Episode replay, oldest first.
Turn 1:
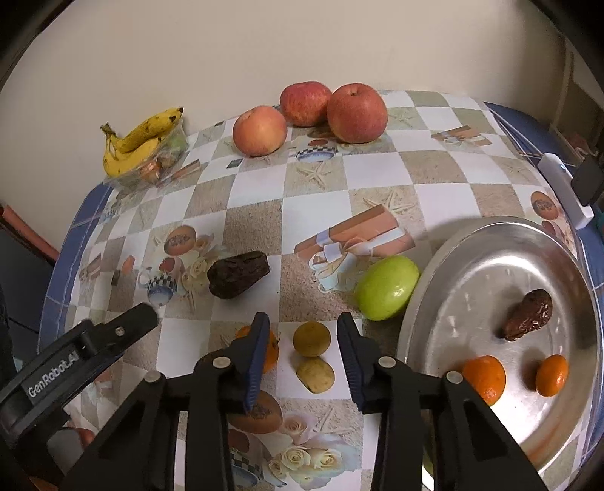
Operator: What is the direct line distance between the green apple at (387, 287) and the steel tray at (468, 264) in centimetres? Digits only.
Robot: 8.3
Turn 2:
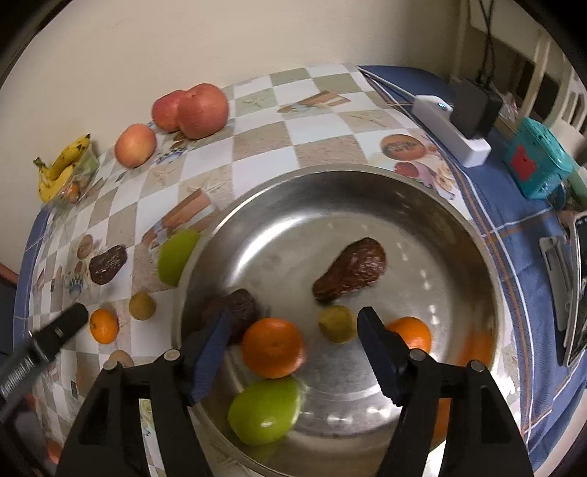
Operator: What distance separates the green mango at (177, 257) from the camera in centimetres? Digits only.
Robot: 15.6
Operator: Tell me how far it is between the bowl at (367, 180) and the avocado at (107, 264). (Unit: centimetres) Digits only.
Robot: 27.0
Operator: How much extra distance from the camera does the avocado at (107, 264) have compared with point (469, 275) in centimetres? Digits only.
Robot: 5.5
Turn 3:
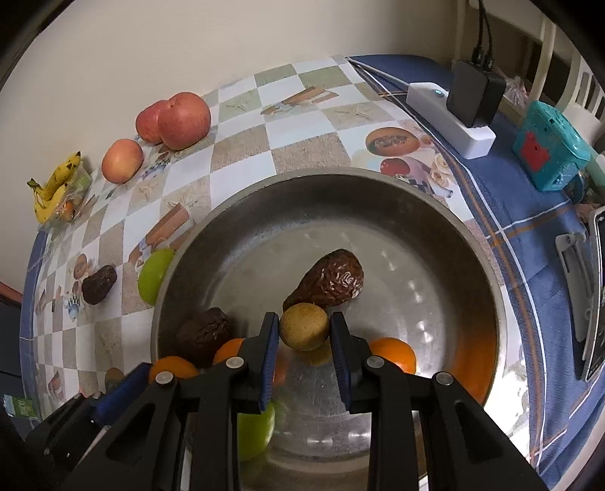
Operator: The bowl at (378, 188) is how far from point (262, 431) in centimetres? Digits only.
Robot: 17.2
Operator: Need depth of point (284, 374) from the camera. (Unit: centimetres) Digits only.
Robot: 14.2
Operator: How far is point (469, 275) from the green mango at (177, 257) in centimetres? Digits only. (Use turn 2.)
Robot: 22.2
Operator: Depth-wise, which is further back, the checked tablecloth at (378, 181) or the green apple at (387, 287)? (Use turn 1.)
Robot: checked tablecloth
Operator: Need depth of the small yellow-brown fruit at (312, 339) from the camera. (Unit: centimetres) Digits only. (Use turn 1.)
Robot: 15.1
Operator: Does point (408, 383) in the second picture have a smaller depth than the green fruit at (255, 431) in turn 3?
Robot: yes
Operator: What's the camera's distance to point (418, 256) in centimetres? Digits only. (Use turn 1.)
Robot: 17.6
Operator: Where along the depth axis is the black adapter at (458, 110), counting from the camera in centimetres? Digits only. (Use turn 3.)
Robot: 15.4
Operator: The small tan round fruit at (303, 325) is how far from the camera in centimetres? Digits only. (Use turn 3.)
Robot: 10.8
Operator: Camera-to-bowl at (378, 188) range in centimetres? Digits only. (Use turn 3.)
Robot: 14.9
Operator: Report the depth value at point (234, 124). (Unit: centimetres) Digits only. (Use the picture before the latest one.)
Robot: 26.8
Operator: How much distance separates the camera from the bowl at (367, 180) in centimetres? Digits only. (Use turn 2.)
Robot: 16.4
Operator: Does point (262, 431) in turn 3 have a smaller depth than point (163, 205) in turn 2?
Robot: yes
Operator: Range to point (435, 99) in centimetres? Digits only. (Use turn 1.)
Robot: 26.6
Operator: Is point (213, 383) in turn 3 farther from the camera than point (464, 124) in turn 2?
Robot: no
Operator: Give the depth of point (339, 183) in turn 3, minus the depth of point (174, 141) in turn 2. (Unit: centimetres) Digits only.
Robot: -13.0
